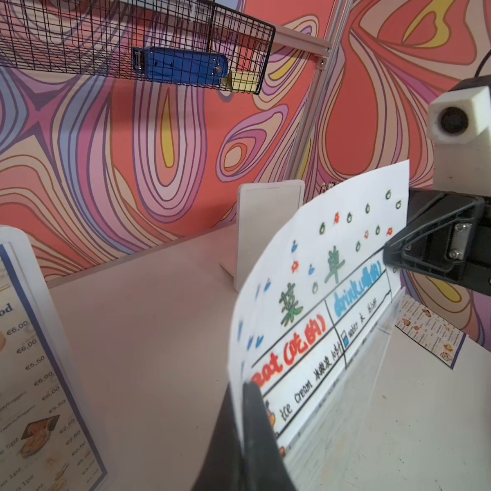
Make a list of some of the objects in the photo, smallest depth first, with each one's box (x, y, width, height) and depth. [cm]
blue plastic object: [133, 47, 96, 39]; 33.5 cm
white board: [222, 180, 82, 111]; 56.3 cm

